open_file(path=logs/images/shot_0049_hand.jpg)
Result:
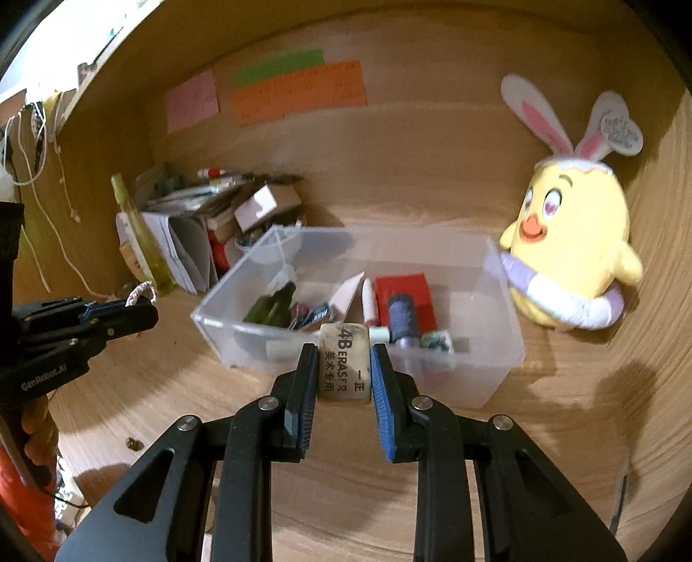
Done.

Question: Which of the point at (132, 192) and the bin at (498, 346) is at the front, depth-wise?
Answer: bin at (498, 346)

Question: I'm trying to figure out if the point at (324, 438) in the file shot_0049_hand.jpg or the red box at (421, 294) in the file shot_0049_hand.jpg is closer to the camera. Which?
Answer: point at (324, 438) in the file shot_0049_hand.jpg

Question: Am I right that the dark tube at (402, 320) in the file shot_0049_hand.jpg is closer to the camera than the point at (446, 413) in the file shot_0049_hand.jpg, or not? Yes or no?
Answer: No.

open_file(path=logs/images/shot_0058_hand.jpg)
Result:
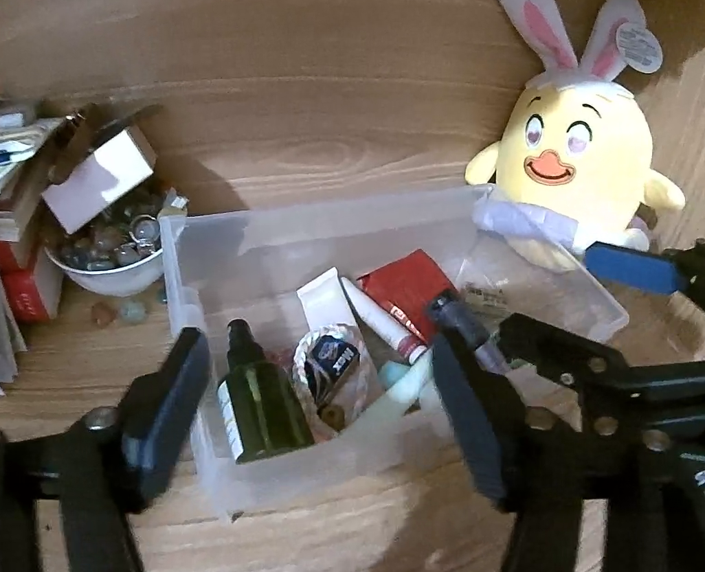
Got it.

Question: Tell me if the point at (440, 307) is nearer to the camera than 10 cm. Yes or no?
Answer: No.

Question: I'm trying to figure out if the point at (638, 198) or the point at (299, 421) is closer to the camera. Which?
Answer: point at (299, 421)

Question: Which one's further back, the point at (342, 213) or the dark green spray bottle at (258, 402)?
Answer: point at (342, 213)

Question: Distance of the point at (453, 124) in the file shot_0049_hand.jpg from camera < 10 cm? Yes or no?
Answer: No.

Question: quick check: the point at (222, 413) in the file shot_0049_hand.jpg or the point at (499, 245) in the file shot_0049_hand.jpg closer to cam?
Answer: point at (222, 413) in the file shot_0049_hand.jpg

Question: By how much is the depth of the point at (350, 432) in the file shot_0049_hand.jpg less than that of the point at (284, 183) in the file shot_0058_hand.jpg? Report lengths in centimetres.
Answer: 17

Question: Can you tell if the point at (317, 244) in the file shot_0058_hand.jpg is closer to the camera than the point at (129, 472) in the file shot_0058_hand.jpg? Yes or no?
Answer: No.

